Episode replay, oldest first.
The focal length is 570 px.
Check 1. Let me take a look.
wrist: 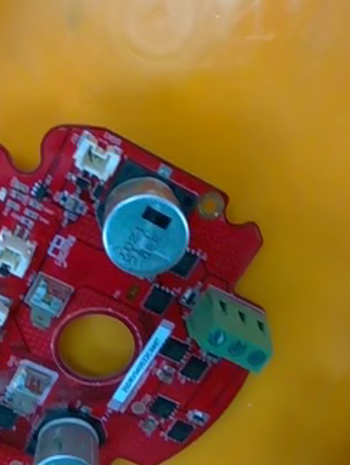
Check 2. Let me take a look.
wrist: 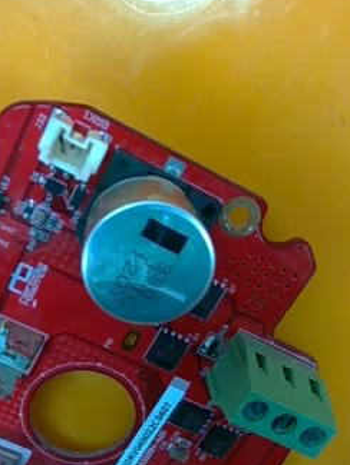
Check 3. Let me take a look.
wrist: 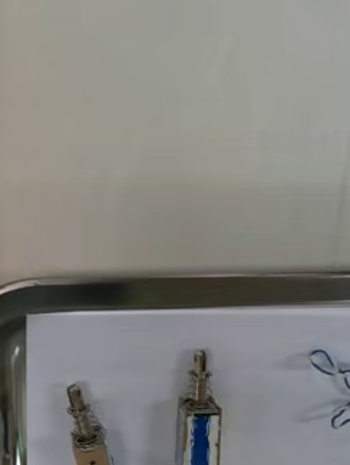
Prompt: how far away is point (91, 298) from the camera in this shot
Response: 186 mm.

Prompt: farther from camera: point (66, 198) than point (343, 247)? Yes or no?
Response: No.

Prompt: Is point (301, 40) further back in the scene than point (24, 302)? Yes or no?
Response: Yes.

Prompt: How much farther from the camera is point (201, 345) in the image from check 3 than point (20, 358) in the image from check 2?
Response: 145 mm.

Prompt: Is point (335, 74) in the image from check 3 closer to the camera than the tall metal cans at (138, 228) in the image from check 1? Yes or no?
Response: No.

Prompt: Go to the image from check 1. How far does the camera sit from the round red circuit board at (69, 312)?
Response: 127 mm.

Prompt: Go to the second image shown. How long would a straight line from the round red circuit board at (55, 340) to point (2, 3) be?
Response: 52 mm.

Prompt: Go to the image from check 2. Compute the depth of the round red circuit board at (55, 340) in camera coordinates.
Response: 88 mm.

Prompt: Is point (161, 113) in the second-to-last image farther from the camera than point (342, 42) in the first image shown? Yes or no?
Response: No.

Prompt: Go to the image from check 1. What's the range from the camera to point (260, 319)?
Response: 128 mm.

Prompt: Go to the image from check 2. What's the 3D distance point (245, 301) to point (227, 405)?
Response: 17 mm.

